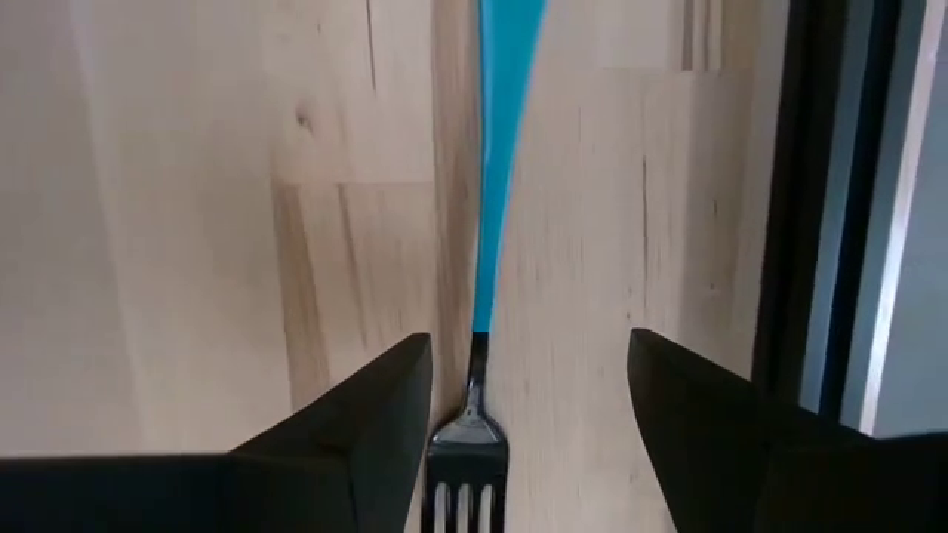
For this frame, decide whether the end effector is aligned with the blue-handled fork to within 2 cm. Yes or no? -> no
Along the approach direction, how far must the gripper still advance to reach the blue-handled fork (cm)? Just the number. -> 1.8
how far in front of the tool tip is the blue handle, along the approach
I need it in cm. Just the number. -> 3.4
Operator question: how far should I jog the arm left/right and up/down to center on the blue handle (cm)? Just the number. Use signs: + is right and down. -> [-0.6, -4.5]
